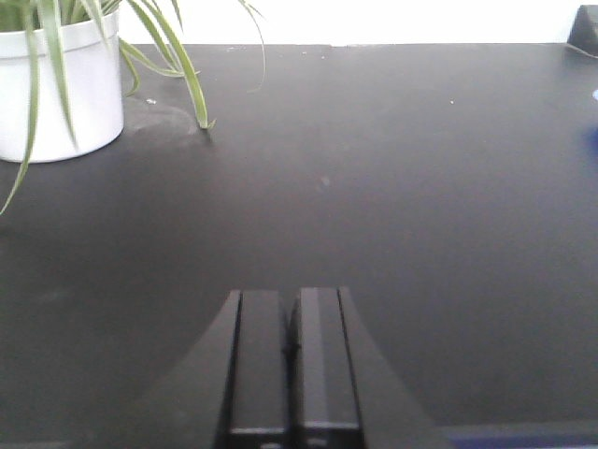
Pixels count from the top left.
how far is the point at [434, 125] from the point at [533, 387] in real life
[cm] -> Approximately 35.5 cm
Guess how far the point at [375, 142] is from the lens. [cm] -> Approximately 51.6 cm
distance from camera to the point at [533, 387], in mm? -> Approximately 262 mm
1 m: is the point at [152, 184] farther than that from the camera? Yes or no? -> No
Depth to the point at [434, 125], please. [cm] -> Approximately 55.4 cm
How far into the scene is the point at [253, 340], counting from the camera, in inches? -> Approximately 3.8 in
